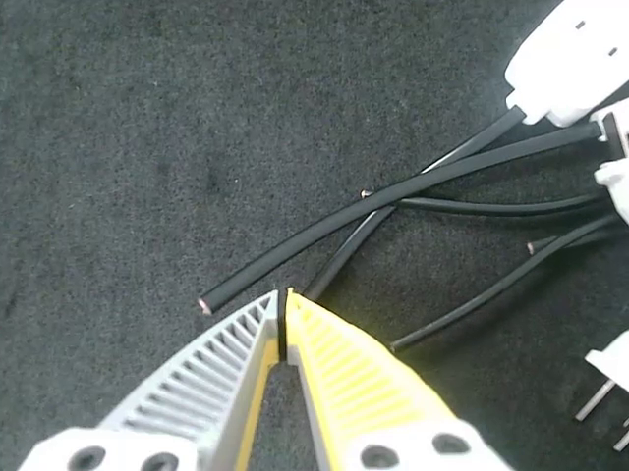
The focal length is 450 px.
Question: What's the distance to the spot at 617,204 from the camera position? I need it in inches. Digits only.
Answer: 5.0

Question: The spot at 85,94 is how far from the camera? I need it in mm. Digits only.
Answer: 166

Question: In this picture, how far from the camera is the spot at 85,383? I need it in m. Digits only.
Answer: 0.151

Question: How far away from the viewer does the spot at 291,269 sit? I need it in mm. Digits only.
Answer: 148

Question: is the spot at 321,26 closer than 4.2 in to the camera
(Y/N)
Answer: N

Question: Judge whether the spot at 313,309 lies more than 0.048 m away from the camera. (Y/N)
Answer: Y

